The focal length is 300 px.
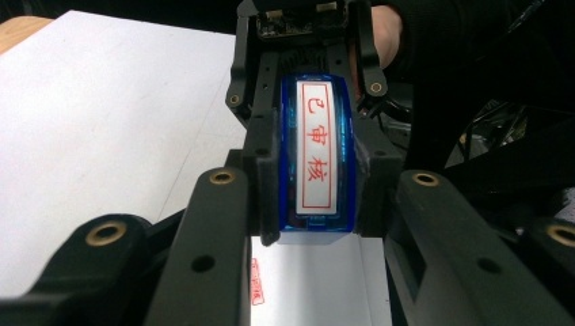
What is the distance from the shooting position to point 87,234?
0.060 metres

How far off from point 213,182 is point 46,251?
0.237m

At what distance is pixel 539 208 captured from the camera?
0.972 feet

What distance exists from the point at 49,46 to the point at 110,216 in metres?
0.499

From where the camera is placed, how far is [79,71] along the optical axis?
1.275ft

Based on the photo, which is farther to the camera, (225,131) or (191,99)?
(191,99)

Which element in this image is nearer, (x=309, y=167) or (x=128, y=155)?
(x=309, y=167)

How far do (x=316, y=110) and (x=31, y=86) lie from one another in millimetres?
422

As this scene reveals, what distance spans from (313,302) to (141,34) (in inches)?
18.53

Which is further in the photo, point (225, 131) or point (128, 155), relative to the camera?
point (225, 131)

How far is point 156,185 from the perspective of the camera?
0.281m

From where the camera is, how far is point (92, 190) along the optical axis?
10.63 inches

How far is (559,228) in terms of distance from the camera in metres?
0.063

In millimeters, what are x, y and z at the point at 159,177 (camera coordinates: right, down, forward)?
(-125, 14, 287)

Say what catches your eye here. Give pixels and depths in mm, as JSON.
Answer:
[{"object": "stamp", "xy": [316, 136], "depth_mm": 99}]

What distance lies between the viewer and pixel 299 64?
167 mm

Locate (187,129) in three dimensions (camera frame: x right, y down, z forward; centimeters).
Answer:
(-11.4, -3.8, 33.5)

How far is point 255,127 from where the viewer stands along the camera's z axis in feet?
0.337
